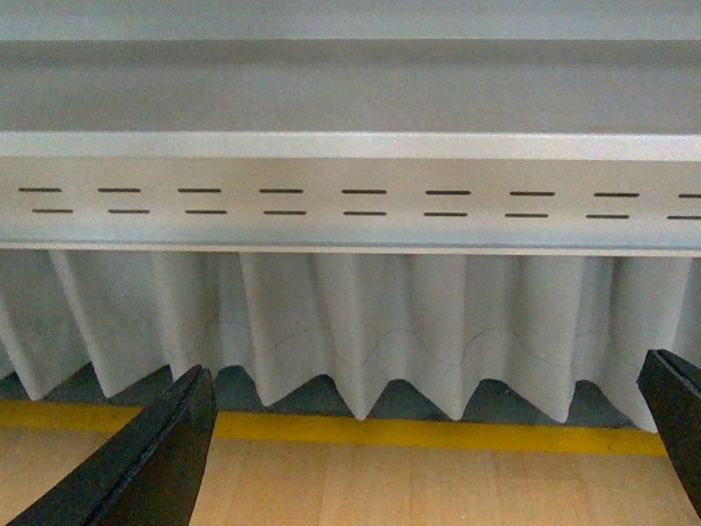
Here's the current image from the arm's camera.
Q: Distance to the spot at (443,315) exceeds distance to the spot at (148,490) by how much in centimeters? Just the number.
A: 68.9
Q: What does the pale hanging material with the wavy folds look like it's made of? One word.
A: Fabric
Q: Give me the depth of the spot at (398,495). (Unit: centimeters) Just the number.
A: 73.7
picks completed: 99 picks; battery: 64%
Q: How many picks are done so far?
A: 99 picks
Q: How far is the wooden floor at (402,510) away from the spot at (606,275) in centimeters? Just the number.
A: 43.5
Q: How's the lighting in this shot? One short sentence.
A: The light is dim and fairly even, with no harsh glare.
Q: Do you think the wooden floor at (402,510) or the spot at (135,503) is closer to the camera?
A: spot at (135,503)
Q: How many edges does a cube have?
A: 12 edges
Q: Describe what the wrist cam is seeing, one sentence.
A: A slotted light-grey panel sits above a pleated pale curtain, with a yellow strip and a light wood-look surface below and dark gripper fingers at the lower corners.
